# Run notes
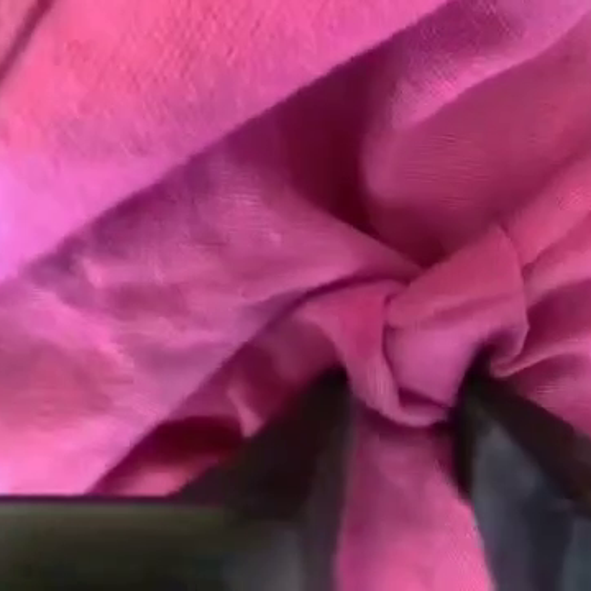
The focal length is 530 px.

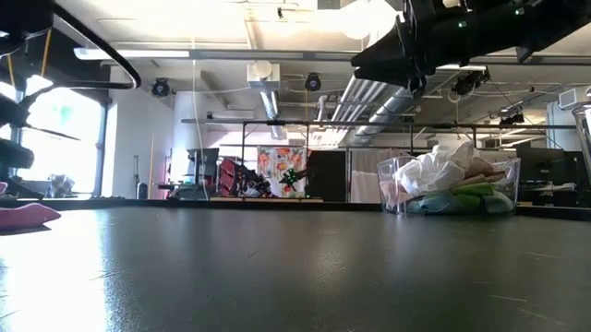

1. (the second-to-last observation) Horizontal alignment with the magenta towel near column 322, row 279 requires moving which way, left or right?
Easy: left.
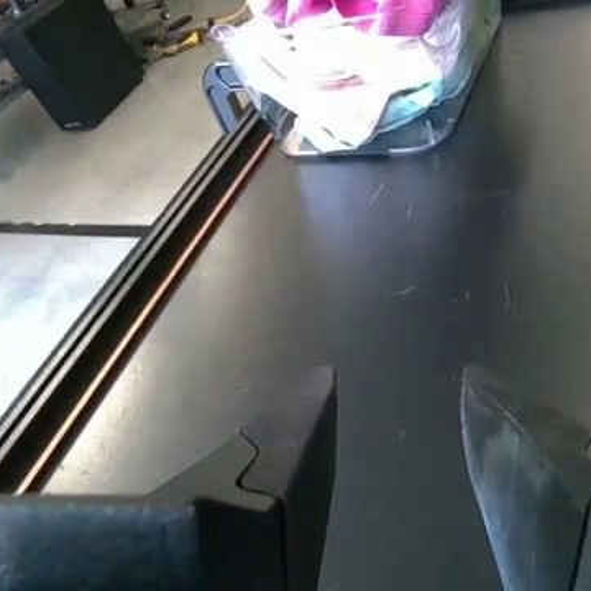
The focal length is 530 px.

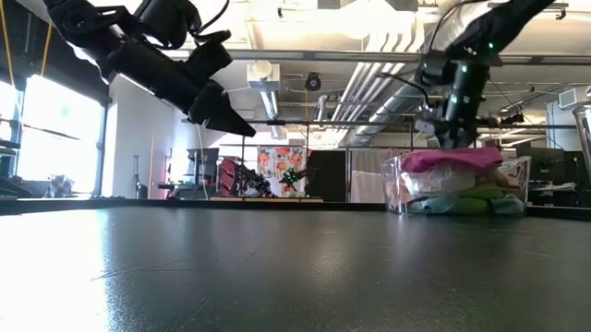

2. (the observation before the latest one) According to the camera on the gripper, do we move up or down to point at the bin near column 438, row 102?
Looks like up.
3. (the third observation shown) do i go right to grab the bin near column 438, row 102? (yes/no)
Yes.
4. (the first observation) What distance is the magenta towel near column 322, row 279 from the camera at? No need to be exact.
9 cm from the camera.
